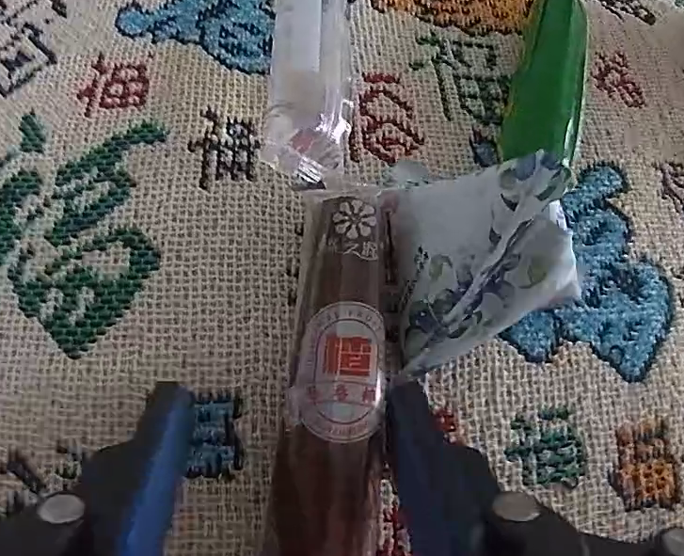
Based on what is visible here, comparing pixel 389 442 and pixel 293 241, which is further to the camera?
pixel 293 241

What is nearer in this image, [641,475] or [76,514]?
[76,514]

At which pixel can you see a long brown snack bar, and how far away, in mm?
(335, 413), 110 mm

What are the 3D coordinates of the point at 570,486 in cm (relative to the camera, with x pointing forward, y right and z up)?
(12.8, 5.6, -5.1)

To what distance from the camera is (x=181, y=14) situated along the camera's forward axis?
170 mm

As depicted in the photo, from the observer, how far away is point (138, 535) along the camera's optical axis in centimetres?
7.4

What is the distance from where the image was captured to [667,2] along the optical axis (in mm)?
220

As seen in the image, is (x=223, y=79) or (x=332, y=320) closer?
(x=332, y=320)

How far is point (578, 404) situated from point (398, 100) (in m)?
0.100

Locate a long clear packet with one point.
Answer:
(310, 26)

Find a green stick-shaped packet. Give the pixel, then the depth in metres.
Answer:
[546,79], 0.154 metres

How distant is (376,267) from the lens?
0.123 m

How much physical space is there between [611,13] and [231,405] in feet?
0.684

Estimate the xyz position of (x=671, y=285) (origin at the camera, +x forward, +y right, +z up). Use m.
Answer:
(0.155, 0.100, -0.003)

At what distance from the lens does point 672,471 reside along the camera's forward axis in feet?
0.432

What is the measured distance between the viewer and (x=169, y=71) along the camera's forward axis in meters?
0.159

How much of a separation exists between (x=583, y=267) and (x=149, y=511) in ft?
0.417

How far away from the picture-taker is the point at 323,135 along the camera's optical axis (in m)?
0.143

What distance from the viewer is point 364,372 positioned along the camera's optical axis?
0.114 meters

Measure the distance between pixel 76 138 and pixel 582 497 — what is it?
164mm
